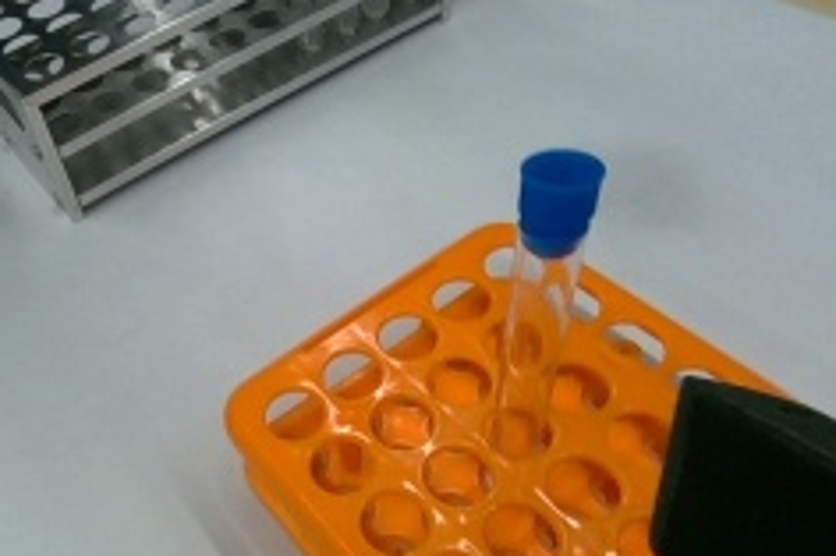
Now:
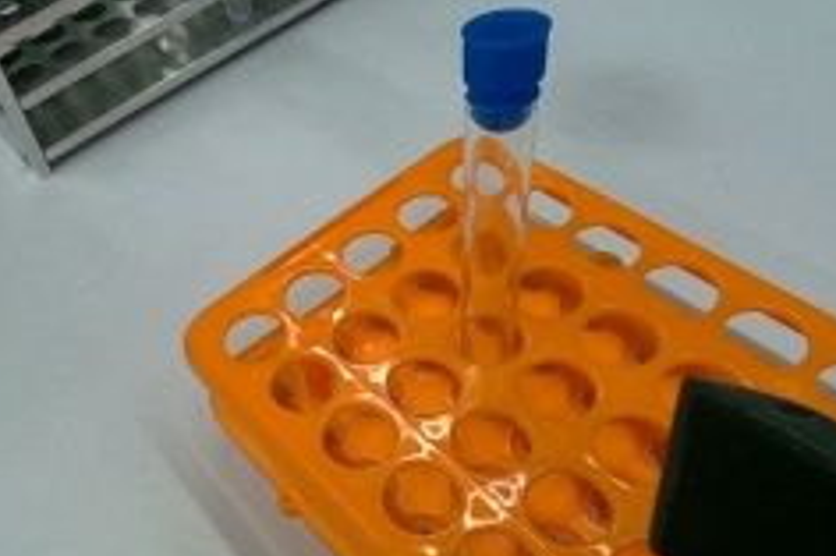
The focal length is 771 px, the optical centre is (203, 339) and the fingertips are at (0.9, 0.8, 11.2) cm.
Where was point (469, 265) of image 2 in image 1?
[504, 357]
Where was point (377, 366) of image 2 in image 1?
[411, 452]
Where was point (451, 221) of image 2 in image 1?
[484, 309]
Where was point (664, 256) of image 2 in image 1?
[686, 359]
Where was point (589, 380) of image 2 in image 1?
[615, 479]
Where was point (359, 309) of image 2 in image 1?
[395, 394]
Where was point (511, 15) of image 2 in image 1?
[568, 158]
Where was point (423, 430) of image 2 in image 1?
[455, 518]
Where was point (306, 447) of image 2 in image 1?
[343, 530]
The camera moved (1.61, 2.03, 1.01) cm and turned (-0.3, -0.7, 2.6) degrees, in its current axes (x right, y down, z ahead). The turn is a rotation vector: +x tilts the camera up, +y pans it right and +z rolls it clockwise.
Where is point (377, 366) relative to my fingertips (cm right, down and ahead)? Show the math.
Same point in image 1: (411, 452)
Lens distortion: small
Corrected for the turn = (411, 452) rotated by (0.3, 0.7, -2.6) degrees = (426, 438)
Disparity in y = 438 - 366 = 72 px
Pixels from centre = 438 - 339 = 99 px
Depth = (focal length * move down - pixels from centre * move ahead) / disparity = (771 * 2.03 - 99 * 1.01) / 72 = (1565.13 - 99.99) / 72 = 1465.14 / 72 = 20.3 cm
Right of the camera = (x - centre x) * depth / focal length = (377 - 203) * 20.3 / 771 = 4.6 cm
Down from the camera = (y - centre y) * depth / focal length = (366 - 339) * 20.3 / 771 = 0.7 cm
Offset = (right, down, depth) - fingertips = (4.6, 0.7, 20.3) - (0.9, 0.8, 11.2) = (3.7, -0.1, 9.1) cm
Is that point where the fingertips would close? no
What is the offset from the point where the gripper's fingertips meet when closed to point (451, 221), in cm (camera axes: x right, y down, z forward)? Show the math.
Same point in image 1: (484, 309)
Lens distortion: small
Corrected for the turn = (484, 309) rotated by (0.3, 0.7, -2.6) degrees = (493, 292)
Disparity in y = 292 - 221 = 71 px
Pixels from centre = 292 - 339 = -47 px
Depth = (focal length * move down - pixels from centre * move ahead) / disparity = (771 * 2.03 - (-47) * 1.01) / 71 = (1565.13 - (-47.47)) / 71 = 1612.6 / 71 = 22.7 cm
Right of the camera = (x - centre x) * depth / focal length = (451 - 203) * 22.7 / 771 = 7.3 cm
Down from the camera = (y - centre y) * depth / focal length = (221 - 339) * 22.7 / 771 = -3.5 cm
Offset = (right, down, depth) - fingertips = (7.3, -3.5, 22.7) - (0.9, 0.8, 11.2) = (6.4, -4.3, 11.5) cm
Is that point where the fingertips would close? no
